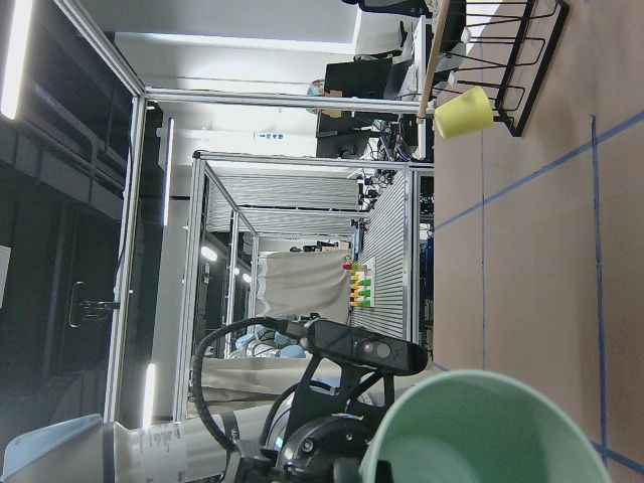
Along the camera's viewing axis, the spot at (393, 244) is 227.8cm out.
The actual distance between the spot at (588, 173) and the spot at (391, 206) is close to 172.4cm.
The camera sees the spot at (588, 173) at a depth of 63.8cm.
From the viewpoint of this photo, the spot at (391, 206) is 236.0cm away.
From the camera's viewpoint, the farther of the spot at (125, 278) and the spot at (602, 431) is the spot at (125, 278).
